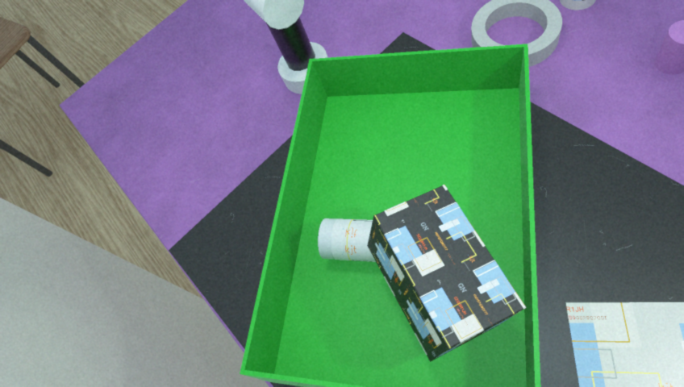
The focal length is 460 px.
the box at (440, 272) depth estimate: 0.384 meters.
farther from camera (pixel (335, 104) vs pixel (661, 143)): Pixel (335, 104).
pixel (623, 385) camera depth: 0.417 meters.
